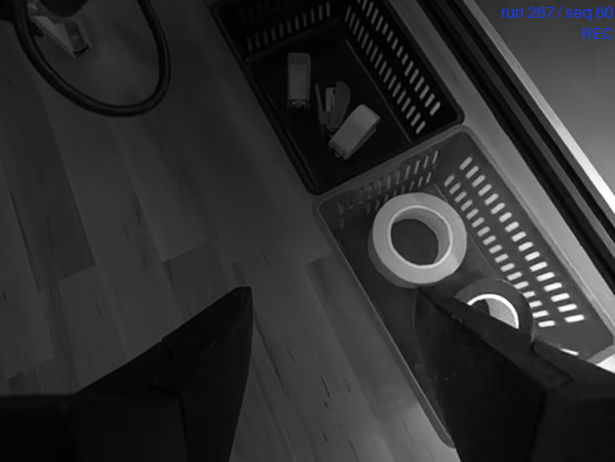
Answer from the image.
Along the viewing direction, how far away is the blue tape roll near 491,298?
9.7 inches

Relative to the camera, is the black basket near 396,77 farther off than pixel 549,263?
yes

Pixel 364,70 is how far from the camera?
13.0 inches

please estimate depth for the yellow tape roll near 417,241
11.6 inches

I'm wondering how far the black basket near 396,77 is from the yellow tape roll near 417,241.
4.8 inches

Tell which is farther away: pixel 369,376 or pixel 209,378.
pixel 369,376

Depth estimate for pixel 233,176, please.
12.3 inches

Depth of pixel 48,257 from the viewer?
11.6 inches

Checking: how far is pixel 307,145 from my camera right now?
12.4 inches

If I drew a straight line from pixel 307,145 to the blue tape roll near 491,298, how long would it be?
6.5 inches

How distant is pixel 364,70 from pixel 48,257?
11.0 inches

